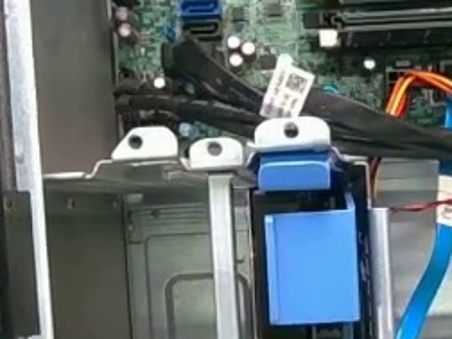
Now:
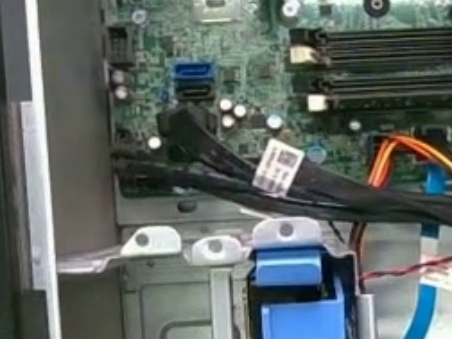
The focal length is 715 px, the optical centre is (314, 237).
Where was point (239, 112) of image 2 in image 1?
[247, 50]
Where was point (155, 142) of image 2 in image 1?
[159, 83]
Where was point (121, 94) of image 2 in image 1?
[124, 31]
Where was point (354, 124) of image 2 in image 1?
[368, 63]
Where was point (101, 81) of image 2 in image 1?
[104, 18]
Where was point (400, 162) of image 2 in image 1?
[417, 104]
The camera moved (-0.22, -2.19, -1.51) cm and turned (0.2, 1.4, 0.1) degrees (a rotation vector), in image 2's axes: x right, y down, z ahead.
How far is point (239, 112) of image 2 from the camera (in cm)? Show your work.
Same point in image 1: (247, 50)
Lens distortion: small
With the camera's turn undone = (247, 50) rotated by (-0.2, -1.4, -0.1) degrees = (229, 52)
Parallax in y = 52 - 112 = -60 px
Pixels from centre = 52 - 237 = -185 px
Depth = (focal length × move down - pixels from centre × move ahead) / parallax = (715 × (-2.19) - (-185) × (-1.51)) / (-60) = (-1565.85 - 279.35) / (-60) = -1845.2 / (-60) = 30.8 cm
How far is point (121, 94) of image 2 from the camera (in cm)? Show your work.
Same point in image 1: (124, 31)
Lens distortion: small
With the camera's turn undone = (124, 31) rotated by (-0.2, -1.4, -0.1) degrees = (105, 33)
Parallax in y = 33 - 94 = -61 px
Pixels from centre = 33 - 237 = -204 px
Depth = (focal length × move down - pixels from centre × move ahead) / parallax = (715 × (-2.19) - (-204) × (-1.51)) / (-61) = (-1565.85 - 308.04) / (-61) = -1873.89 / (-61) = 30.7 cm
